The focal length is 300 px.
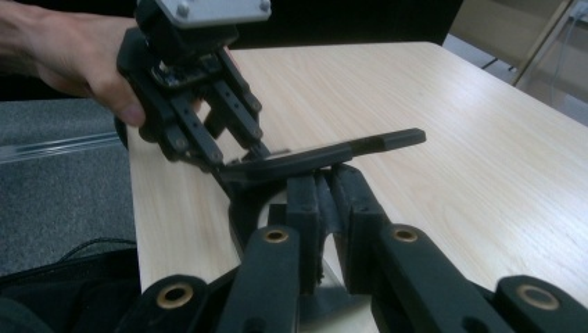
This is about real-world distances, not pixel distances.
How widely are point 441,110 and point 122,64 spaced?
38.8cm

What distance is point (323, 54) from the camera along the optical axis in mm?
496

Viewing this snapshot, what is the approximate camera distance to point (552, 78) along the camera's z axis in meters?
1.460

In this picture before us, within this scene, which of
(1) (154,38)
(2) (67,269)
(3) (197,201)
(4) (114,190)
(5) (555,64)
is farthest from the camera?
(5) (555,64)

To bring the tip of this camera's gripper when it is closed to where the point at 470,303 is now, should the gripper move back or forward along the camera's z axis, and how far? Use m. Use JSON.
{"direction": "back", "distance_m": 0.062}

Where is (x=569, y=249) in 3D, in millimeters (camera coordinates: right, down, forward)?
(242, 73, 263)

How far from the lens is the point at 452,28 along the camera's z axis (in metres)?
1.737

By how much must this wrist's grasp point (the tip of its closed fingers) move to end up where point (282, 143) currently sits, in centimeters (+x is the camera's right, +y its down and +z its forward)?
(-2.1, -3.0, 20.7)

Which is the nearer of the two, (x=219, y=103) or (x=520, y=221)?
(x=219, y=103)

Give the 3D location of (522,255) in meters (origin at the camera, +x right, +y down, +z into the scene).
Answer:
(0.192, 0.075, 0.251)

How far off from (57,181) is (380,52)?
1091mm

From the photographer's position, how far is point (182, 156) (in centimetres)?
18.1

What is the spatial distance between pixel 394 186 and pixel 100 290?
0.987 feet

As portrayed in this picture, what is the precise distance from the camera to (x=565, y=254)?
0.257 meters

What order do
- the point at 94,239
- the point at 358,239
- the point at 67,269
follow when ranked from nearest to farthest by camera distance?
the point at 358,239 → the point at 67,269 → the point at 94,239

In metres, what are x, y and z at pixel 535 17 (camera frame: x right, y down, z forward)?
(1.165, -0.715, 1.439)

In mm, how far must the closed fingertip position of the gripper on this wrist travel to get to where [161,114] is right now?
113

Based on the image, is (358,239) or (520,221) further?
(520,221)

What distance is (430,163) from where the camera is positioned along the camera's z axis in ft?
1.071

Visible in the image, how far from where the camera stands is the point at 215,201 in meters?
0.252

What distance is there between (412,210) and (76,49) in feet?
0.917

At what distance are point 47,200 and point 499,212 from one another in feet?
3.890

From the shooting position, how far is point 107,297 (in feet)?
0.923

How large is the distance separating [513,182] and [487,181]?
1.25 inches

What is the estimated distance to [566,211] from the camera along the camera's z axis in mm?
297

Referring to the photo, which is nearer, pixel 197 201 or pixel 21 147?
pixel 197 201

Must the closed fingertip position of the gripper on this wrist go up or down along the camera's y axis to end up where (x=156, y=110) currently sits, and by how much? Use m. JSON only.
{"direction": "up", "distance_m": 0.040}
